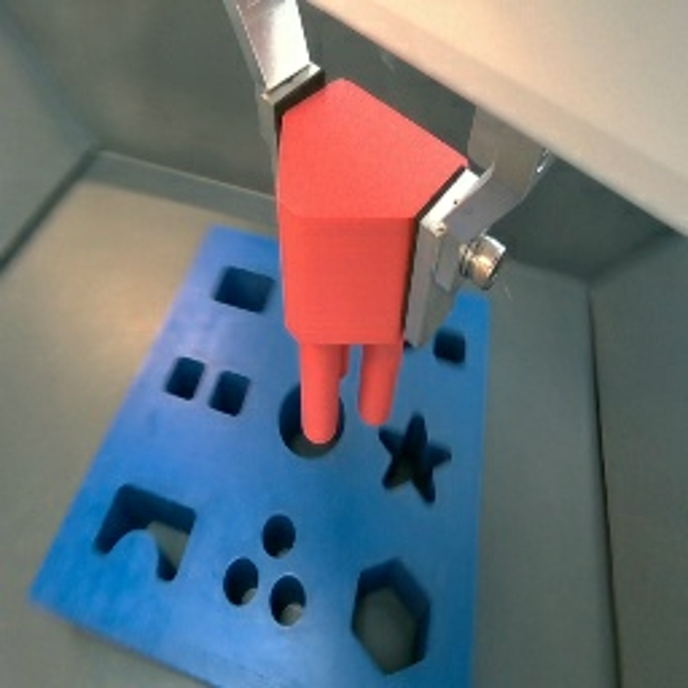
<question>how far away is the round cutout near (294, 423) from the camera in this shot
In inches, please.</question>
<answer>11.9 inches</answer>
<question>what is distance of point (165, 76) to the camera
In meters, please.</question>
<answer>0.398 meters</answer>
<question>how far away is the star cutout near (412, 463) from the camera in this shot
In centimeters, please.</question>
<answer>29.9 centimeters</answer>
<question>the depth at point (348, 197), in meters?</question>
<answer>0.112 meters</answer>
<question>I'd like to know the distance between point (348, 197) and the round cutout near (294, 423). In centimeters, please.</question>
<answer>20.7 centimeters</answer>
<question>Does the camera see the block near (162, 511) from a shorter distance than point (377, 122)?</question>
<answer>No</answer>
